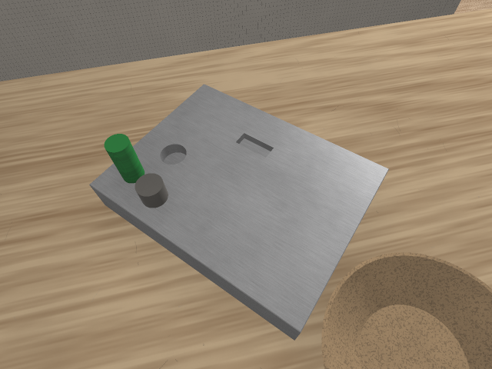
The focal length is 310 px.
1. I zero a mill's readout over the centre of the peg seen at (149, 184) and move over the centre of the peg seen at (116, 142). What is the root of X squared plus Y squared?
3 cm
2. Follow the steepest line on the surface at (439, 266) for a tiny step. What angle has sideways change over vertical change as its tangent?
40 degrees
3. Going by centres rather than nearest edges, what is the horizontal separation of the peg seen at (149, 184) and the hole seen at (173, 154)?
4 cm
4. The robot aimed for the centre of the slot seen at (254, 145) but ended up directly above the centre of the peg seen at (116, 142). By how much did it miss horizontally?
10 cm
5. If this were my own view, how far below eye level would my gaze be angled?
56 degrees
